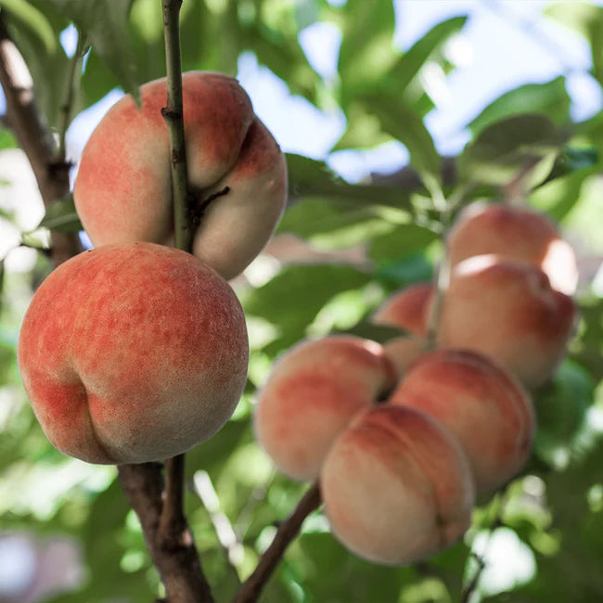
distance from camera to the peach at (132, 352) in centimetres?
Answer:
Close to 36.7 centimeters.
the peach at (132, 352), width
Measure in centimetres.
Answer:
7.3 centimeters or so.
